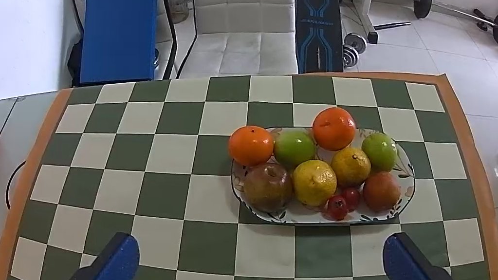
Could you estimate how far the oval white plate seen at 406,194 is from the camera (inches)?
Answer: 15.8 in
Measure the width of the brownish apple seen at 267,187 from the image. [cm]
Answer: 6.6 cm
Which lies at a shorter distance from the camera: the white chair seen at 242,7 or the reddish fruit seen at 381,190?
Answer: the reddish fruit
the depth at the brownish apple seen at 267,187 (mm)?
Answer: 372 mm
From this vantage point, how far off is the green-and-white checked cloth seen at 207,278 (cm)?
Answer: 36.8 cm
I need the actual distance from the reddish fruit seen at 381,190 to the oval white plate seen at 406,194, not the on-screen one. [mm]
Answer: 66 mm
